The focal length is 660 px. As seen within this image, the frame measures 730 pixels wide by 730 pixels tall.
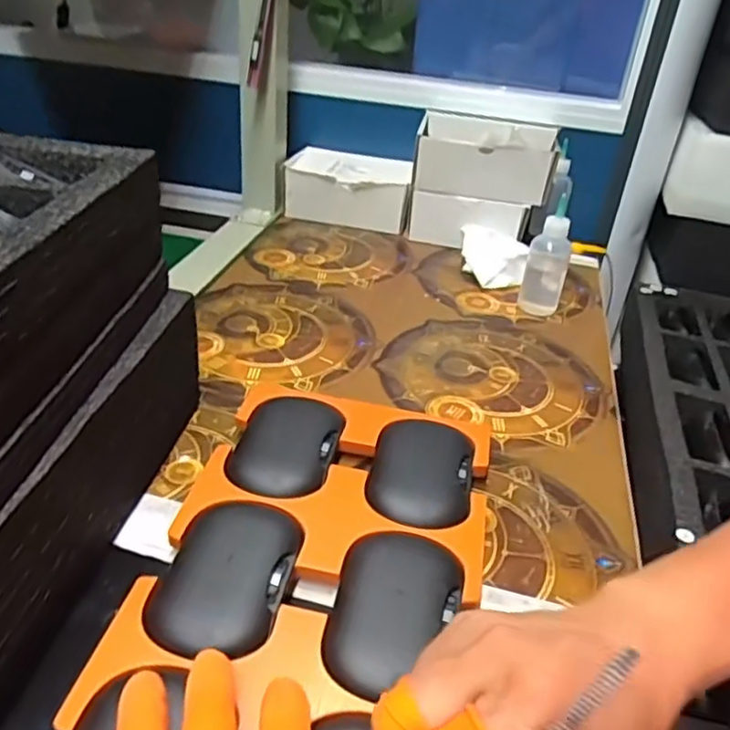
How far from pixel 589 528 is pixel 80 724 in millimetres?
268

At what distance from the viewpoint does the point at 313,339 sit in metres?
0.519

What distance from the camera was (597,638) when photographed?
0.232 metres

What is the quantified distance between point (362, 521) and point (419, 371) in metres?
0.177

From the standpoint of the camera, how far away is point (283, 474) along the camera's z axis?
1.186 feet

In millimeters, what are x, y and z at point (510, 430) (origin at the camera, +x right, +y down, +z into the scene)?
(98, 44, 442)

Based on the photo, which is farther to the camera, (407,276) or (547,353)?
(407,276)

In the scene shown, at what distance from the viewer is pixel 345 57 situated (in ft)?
2.572

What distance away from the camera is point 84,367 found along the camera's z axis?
29.7 centimetres

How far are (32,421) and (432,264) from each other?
1.514ft

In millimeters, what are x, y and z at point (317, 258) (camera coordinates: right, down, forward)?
(-47, -104, 648)

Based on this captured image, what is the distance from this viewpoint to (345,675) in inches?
10.64

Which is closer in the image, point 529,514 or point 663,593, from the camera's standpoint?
point 663,593

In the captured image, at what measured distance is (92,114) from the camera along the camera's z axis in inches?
33.28

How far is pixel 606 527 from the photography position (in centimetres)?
37.3

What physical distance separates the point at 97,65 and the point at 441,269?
0.512m

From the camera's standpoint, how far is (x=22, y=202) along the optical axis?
0.303m

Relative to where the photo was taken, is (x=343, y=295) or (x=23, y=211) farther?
(x=343, y=295)

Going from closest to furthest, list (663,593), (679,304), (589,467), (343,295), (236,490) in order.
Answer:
(663,593) < (236,490) < (589,467) < (343,295) < (679,304)

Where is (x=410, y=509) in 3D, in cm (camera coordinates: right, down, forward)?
(2.4, 7.7, 34.9)

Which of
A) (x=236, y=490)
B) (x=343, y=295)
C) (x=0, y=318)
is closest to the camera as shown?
(x=0, y=318)

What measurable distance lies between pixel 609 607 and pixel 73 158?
1.085 ft

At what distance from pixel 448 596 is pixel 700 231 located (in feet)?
1.863
